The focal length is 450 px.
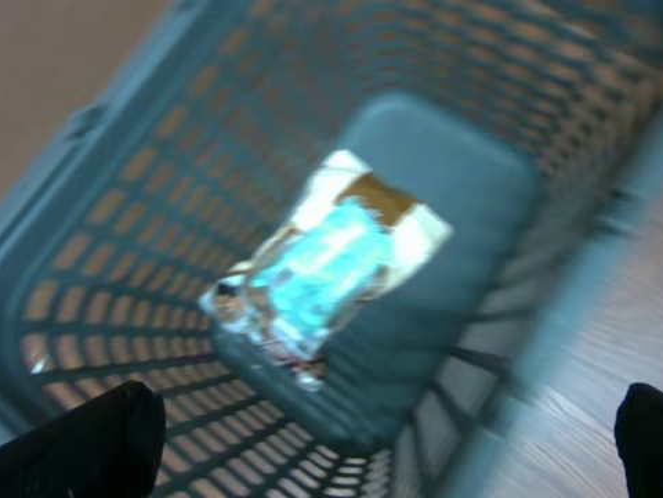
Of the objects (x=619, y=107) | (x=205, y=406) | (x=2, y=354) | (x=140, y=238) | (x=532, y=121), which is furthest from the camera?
(x=532, y=121)

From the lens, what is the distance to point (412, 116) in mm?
506

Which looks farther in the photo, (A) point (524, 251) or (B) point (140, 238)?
(A) point (524, 251)

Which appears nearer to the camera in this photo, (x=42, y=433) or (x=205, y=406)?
(x=42, y=433)

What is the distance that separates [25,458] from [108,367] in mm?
315

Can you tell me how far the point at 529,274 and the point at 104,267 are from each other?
303 mm

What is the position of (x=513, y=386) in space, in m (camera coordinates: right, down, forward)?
(0.082, 0.062, 0.194)

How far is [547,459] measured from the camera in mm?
421

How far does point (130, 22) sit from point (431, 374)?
0.575m

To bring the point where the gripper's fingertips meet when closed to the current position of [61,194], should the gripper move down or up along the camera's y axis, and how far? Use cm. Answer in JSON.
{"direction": "up", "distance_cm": 6.6}

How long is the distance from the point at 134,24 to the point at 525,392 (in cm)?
64.0

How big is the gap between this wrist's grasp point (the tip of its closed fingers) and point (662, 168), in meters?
0.193

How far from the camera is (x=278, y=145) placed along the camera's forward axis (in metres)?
0.429

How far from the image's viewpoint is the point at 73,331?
0.331 metres

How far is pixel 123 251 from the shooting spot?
349 millimetres

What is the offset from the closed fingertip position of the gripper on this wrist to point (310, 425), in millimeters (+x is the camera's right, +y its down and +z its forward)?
(-29, 141, 353)

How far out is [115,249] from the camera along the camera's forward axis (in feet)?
1.121

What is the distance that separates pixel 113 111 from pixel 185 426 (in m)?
0.226

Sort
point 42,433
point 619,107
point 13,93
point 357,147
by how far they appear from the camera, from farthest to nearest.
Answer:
point 13,93 → point 357,147 → point 619,107 → point 42,433

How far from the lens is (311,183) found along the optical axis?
492mm

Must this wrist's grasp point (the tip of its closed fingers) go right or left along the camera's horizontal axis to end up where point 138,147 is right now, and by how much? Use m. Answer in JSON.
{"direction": "left", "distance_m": 0.134}

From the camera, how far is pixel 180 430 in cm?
33.8

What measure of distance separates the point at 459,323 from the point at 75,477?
40.5 cm

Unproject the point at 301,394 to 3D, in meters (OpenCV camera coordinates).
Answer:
(-0.029, 0.149, 0.462)

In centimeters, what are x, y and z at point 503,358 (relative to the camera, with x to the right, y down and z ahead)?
(8.8, 5.6, 22.3)

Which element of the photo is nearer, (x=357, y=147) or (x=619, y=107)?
(x=619, y=107)

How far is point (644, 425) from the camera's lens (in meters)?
0.079
